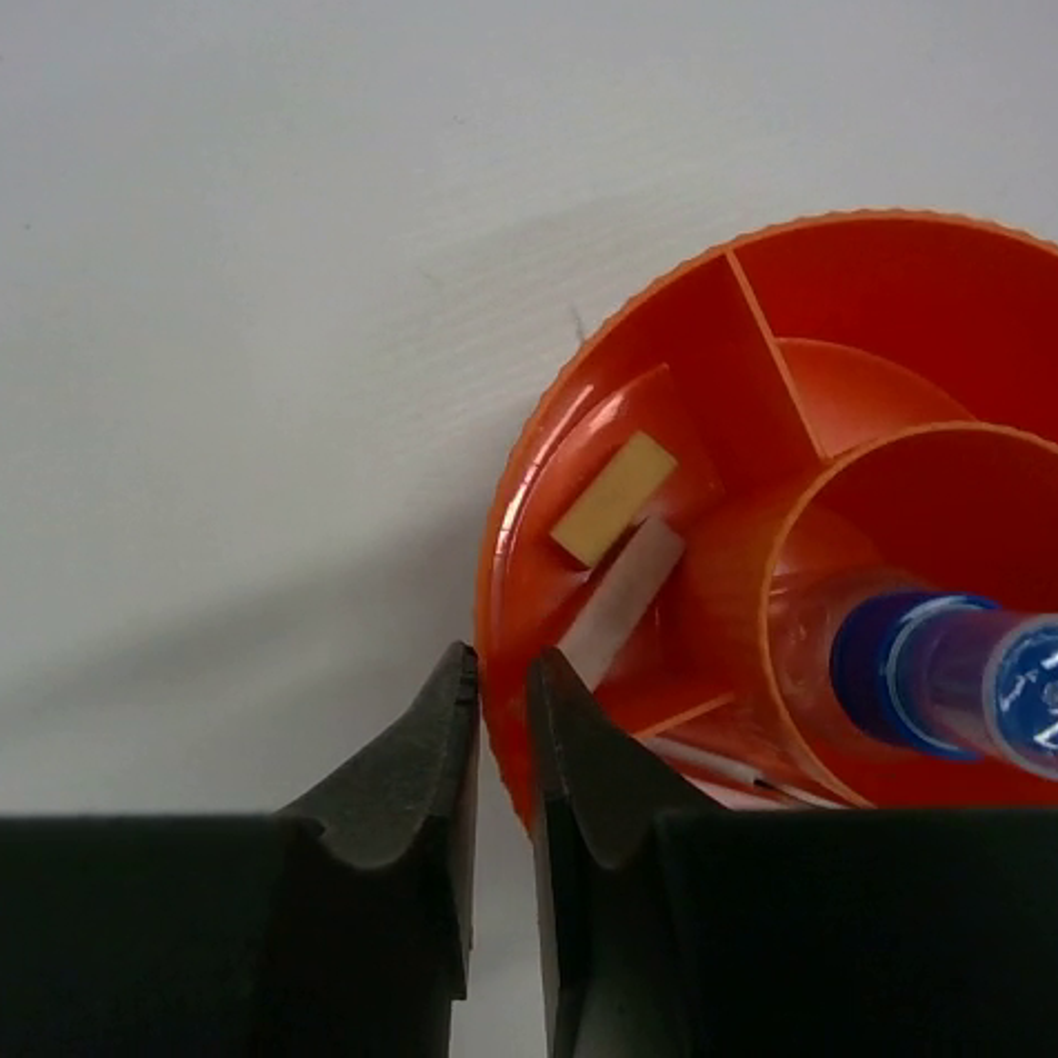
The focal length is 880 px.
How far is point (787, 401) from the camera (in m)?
0.163
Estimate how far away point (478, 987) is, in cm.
23.9
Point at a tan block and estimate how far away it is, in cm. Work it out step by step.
Position in the image: (612, 498)
Endpoints: (571, 552), (662, 446)
Size in the image = √((662 − 571)² + (552 − 446)²) = 140 px
Actual size ≈ 3.1 cm
Depth = focal length × actual size / size in the image = 880 × 3.1 / 140 = 19.5 cm
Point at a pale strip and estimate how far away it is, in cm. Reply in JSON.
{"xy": [621, 596], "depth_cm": 19.4}
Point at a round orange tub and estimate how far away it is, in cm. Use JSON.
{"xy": [861, 225], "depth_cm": 16.0}
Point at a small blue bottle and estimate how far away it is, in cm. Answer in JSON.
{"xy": [972, 670], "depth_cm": 9.9}
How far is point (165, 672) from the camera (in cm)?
24.5
